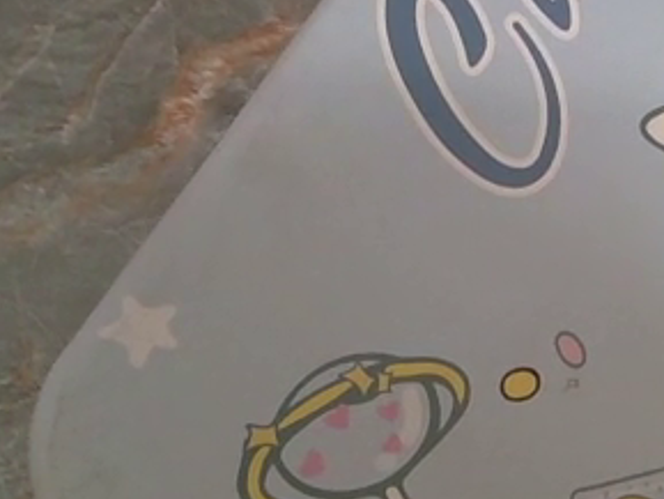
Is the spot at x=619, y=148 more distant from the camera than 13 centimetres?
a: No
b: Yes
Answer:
a: No
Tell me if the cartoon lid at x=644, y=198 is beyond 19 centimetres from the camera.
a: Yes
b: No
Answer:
b: No
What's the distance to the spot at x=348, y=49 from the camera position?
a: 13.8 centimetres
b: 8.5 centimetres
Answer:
b: 8.5 centimetres
